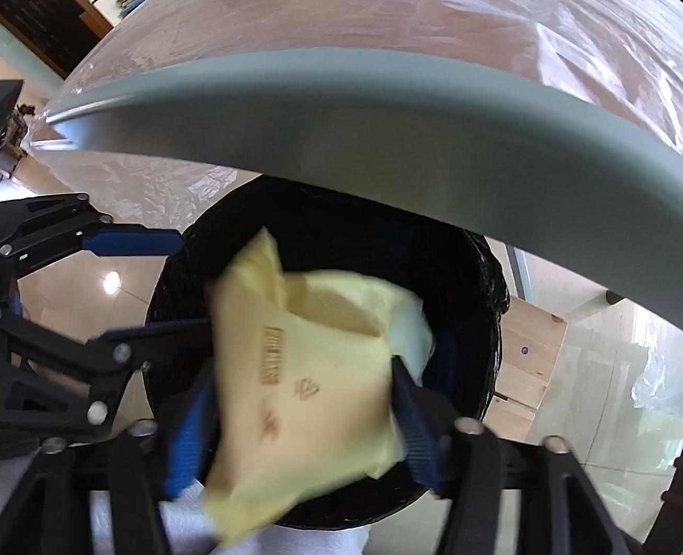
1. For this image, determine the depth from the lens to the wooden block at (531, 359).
36.8 cm, roughly.
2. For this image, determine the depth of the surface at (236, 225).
22.9 cm, roughly.
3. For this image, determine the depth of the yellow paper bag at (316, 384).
8.3 cm, roughly.
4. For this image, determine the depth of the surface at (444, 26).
7.0 cm, roughly.
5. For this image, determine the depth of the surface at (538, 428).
66.0 cm, roughly.
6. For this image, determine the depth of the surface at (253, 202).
22.4 cm, roughly.
